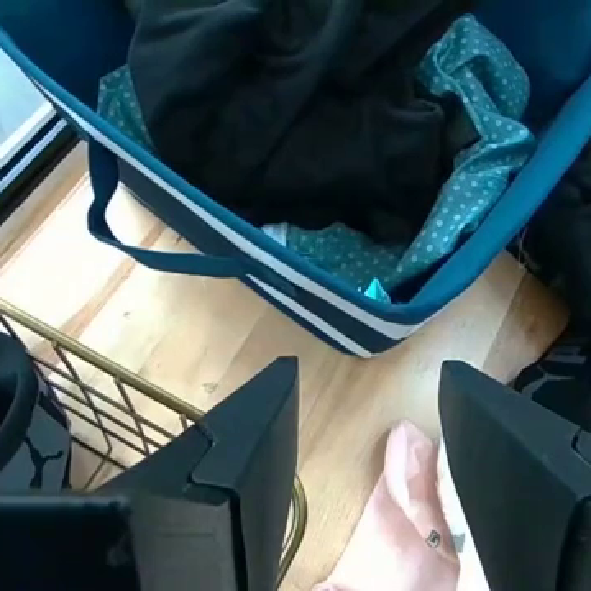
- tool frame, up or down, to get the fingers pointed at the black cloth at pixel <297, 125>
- To aim directly at the black cloth at pixel <297, 125>, the end effector must shift, in its own frame, up.
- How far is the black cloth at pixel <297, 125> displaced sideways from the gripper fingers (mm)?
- Roughly 24 mm to the left for the black cloth at pixel <297, 125>.
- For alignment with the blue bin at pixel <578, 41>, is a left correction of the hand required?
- no
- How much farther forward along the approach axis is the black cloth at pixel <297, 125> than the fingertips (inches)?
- About 8.2 in along the axis.
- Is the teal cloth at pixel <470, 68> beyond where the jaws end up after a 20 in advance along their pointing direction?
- no
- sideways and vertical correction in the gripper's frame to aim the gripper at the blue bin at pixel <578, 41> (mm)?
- The in-plane displacement from the gripper axis to the blue bin at pixel <578, 41> amounts to 156 mm to the right and 97 mm up.
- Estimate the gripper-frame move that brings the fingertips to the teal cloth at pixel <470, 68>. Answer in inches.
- Using the gripper's own axes, the move from the fingertips to the teal cloth at pixel <470, 68> is 3.2 in to the right, 3.1 in up and 10.5 in forward.
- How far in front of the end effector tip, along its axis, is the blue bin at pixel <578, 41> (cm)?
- Approx. 28.5 cm.
